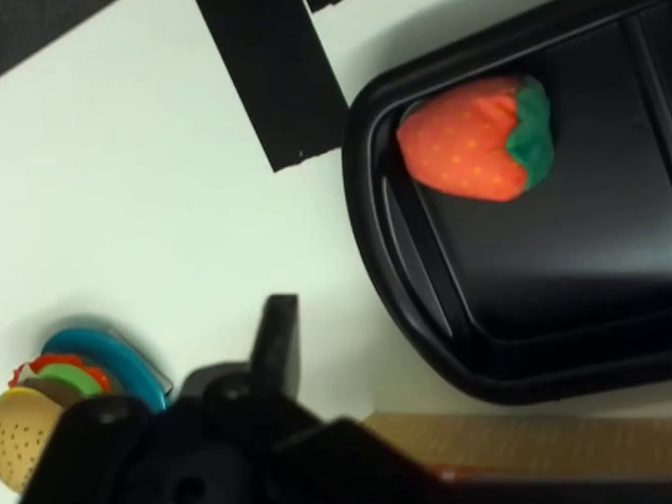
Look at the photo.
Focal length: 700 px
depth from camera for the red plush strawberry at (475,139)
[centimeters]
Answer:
approx. 24.5 centimeters
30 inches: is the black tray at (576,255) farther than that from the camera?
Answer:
nope
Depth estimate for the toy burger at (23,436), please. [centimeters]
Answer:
approx. 38.9 centimeters
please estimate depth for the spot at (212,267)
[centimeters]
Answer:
approx. 38.0 centimeters
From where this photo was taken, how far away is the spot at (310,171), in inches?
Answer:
approx. 13.2 inches
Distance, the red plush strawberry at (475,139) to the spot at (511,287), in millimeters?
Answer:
approx. 93 millimeters
